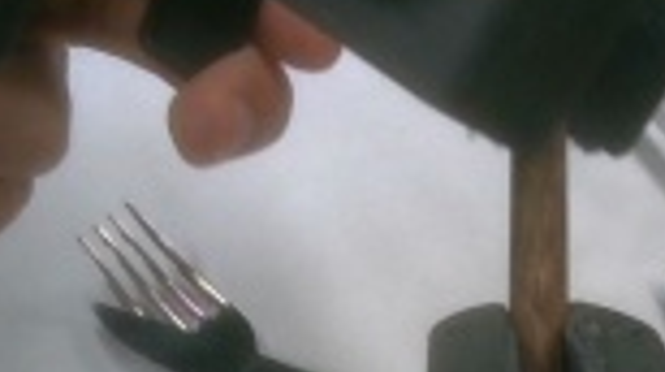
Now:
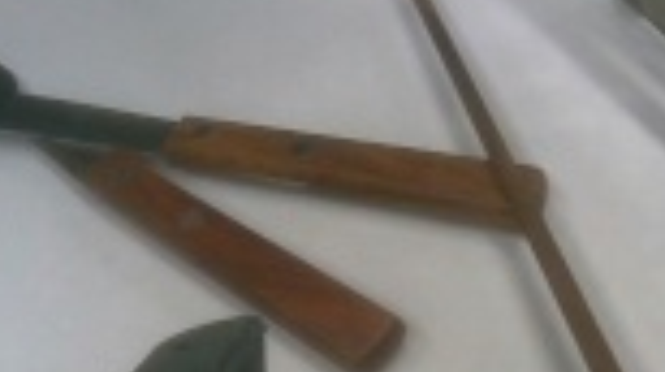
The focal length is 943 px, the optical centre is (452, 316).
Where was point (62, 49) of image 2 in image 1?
[301, 302]
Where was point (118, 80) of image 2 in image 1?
[358, 347]
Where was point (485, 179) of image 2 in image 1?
out of view
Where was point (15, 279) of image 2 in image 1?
out of view
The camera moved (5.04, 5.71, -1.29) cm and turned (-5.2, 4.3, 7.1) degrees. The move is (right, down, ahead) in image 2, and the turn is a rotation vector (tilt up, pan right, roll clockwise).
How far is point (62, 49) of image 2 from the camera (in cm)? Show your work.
In image 1: (301, 302)
Lens distortion: small
Corrected for the turn = (301, 302) rotated by (5.2, -4.3, -7.1) degrees = (221, 239)
Shift in y = 239 - 49 = 190 px
Pixels from centre = 239 - 316 = -77 px
Depth = (focal length · move down - pixels from centre · move ahead) / shift = (943 · 5.71 - (-77) · (-1.29)) / 190 = (5384.53 - 99.33) / 190 = 5285.2 / 190 = 27.8 cm
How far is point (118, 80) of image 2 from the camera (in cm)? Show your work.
In image 1: (358, 347)
Lens distortion: small
Corrected for the turn = (358, 347) rotated by (5.2, -4.3, -7.1) degrees = (285, 277)
Shift in y = 277 - 80 = 197 px
Pixels from centre = 277 - 316 = -39 px
Depth = (focal length · move down - pixels from centre · move ahead) / shift = (943 · 5.71 - (-39) · (-1.29)) / 197 = (5384.53 - 50.31) / 197 = 5334.22 / 197 = 27.1 cm
